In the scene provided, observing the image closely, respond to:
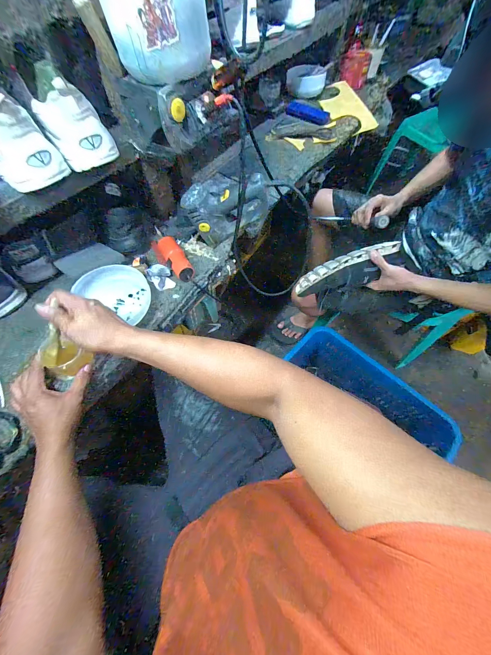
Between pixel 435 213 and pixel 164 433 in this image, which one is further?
pixel 435 213

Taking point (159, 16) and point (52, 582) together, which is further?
point (159, 16)

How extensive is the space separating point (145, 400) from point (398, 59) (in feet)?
5.014

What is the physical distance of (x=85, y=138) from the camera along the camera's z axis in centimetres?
40.1

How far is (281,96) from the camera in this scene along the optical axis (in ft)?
2.994

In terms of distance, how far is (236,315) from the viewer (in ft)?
3.575

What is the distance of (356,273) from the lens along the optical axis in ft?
2.112

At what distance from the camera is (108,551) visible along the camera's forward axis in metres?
0.336

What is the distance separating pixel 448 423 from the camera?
68.0 cm

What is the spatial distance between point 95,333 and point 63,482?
0.218 meters

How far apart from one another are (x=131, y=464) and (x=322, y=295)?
596 millimetres

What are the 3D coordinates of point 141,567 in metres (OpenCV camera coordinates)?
(-0.148, 0.341, 0.349)

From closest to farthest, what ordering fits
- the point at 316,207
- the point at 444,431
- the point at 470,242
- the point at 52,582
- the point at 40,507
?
the point at 52,582, the point at 40,507, the point at 470,242, the point at 444,431, the point at 316,207

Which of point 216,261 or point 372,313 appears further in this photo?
point 372,313

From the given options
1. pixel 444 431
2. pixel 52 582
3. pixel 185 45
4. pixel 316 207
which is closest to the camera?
pixel 52 582

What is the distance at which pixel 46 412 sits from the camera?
0.377 metres

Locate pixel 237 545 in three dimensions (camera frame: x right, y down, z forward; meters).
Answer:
(-0.010, 0.259, 0.293)

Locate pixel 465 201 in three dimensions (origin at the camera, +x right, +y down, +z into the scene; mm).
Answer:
(511, -293, 575)

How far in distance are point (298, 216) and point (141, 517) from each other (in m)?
0.963

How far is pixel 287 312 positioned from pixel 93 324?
34.41 inches

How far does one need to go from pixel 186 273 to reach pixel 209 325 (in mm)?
516

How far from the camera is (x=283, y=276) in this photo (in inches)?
40.18

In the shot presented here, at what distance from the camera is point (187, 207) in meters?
0.560
